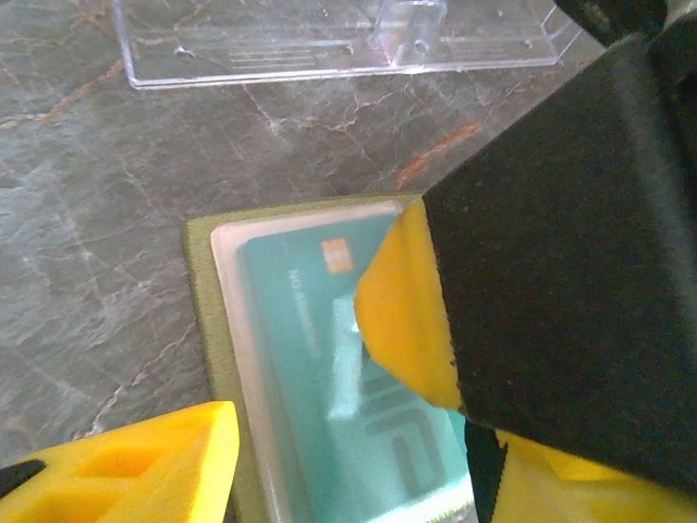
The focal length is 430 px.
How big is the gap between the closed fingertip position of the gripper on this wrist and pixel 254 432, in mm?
39

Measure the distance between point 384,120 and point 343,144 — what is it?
2.2 centimetres

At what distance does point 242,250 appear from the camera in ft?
0.424

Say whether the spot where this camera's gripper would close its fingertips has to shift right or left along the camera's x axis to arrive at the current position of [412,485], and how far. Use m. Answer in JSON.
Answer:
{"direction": "right", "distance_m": 0.019}

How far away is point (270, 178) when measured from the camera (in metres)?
0.146

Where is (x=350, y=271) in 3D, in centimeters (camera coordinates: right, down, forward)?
(0.2, 0.3, 13.4)

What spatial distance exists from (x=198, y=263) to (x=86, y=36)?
8.5 cm

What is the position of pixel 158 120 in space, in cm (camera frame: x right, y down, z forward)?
(-6.0, -4.6, 13.9)

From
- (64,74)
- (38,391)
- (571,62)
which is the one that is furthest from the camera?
(571,62)

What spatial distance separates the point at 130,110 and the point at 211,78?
0.098ft

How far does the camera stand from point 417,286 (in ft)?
0.236

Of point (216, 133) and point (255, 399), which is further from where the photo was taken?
point (216, 133)

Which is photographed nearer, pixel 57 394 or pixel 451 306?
pixel 451 306

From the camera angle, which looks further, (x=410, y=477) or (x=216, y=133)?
(x=216, y=133)

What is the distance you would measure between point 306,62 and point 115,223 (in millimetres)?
92

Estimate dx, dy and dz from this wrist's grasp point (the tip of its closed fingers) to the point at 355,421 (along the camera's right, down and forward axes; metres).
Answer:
(0.002, 0.011, 0.029)

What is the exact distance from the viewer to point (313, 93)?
0.531ft

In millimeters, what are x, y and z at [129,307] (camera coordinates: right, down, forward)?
(-61, 13, 121)

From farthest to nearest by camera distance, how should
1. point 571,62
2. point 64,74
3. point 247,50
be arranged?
point 571,62, point 247,50, point 64,74

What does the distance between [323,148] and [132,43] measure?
7.3 centimetres

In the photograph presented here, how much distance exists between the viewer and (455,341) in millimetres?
67

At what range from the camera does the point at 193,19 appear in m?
0.153

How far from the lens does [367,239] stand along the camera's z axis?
140 millimetres

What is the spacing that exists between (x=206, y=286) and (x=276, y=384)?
0.117ft

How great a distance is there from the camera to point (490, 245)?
63mm

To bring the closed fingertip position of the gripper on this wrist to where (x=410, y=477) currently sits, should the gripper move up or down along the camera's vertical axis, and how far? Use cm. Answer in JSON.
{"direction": "down", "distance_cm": 2.8}

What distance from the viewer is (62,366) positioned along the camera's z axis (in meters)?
0.112
